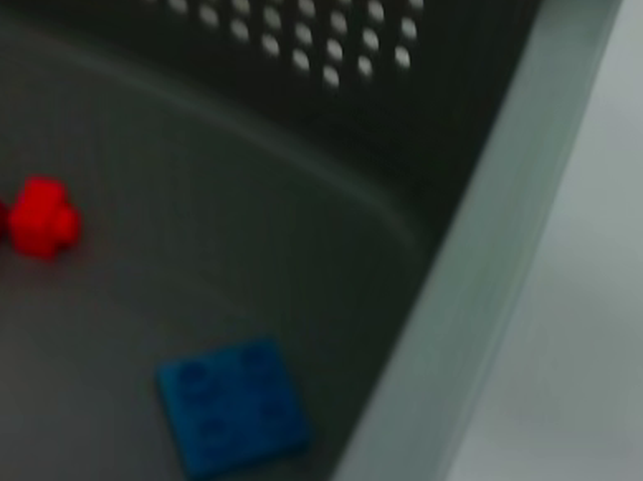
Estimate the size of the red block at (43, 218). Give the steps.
True span ~ 2.2 cm
Edge pixels: (43, 177), (43, 258)
Apparent span = 258 - 177 = 81 px
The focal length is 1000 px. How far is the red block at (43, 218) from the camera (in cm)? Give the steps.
Distance = focal length * true span / apparent span = 1000 * 2.2 / 81 = 27.2 cm
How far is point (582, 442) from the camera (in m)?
0.283
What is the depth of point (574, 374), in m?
0.294
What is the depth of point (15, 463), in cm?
24.9
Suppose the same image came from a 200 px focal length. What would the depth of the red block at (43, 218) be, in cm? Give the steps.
Distance = focal length * true span / apparent span = 200 * 2.2 / 81 = 5.4 cm
